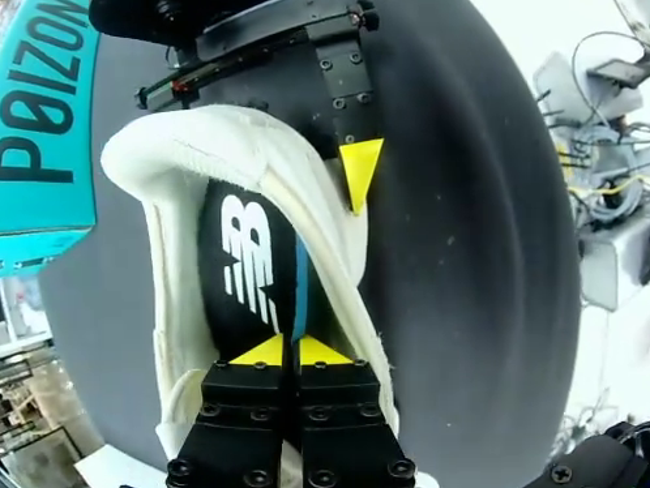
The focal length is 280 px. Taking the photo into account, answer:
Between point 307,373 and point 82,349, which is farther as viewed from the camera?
point 82,349

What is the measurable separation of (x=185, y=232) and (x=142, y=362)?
213 millimetres

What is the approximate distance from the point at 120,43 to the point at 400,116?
336 mm

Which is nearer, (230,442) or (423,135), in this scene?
(230,442)

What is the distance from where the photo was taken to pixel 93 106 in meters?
0.21

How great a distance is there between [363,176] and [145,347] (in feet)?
0.83

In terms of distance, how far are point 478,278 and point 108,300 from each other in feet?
1.10

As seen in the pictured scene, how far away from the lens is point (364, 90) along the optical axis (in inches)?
4.25

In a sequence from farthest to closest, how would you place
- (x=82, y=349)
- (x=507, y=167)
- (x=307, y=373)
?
(x=82, y=349), (x=507, y=167), (x=307, y=373)

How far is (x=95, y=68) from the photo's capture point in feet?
0.68

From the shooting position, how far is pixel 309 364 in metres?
0.09

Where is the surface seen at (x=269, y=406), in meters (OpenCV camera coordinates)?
(-0.016, 0.050, 0.073)

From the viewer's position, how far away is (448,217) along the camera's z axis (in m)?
0.15

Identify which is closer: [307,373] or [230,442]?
[230,442]

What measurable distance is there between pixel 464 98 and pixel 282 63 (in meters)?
0.12

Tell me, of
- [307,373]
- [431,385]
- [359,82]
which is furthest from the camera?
[431,385]

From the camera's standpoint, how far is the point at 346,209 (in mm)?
133

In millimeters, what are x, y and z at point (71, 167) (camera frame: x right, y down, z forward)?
(-263, -78, 188)

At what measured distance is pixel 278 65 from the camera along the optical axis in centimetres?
16.1

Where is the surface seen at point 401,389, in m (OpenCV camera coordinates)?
(0.054, 0.099, 0.165)

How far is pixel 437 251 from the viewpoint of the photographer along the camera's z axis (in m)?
0.15

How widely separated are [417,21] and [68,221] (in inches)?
13.78

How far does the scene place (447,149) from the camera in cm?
14.6
